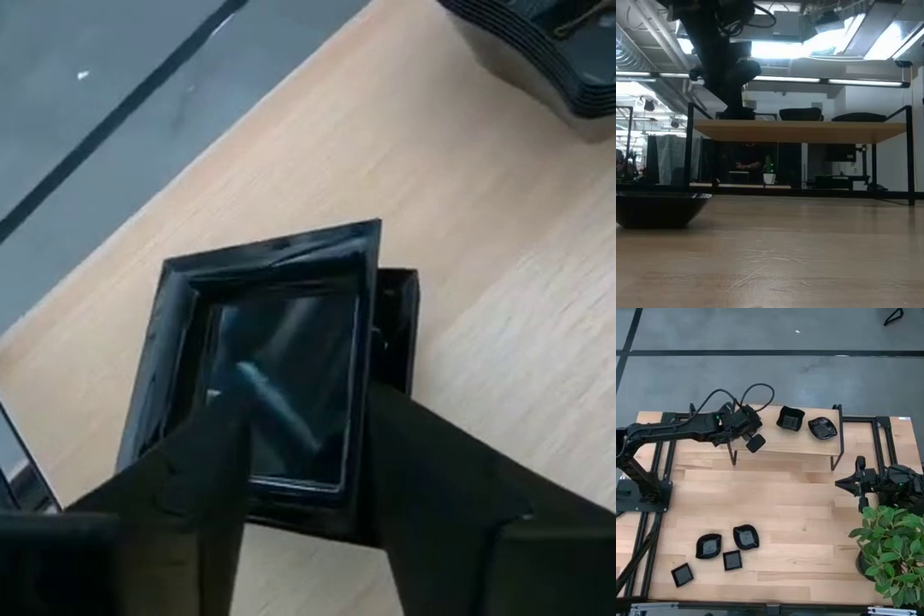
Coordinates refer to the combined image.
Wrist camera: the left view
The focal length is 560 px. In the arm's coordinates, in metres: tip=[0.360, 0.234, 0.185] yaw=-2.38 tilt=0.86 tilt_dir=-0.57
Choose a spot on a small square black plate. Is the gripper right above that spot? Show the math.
Small square black plate: pixel (276, 370)
Spot straight below the gripper: (297, 409)
Offset right in the picture: about -0.004 m
Offset up in the picture: about 0.009 m
Picture right, in the arm's axes = (cos(yaw), sin(yaw)) = (cos(-2.38), sin(-2.38)) = (-0.724, -0.690)
Picture up, in the arm's axes = (-sin(yaw), cos(yaw)) = (0.690, -0.724)
Move = offset right * picture right + offset up * picture up = -0.004 * (-0.724, -0.690) + 0.009 * (0.690, -0.724) = (0.009, -0.004) m
Target = tip + move = (0.360, 0.234) + (0.009, -0.004) = (0.369, 0.230) m
Distance to move = sqrt(0.009^2 + (-0.004)^2) = 0.010 m
Lined up (within 0.02 m)? 0.010 < 0.02, so yes
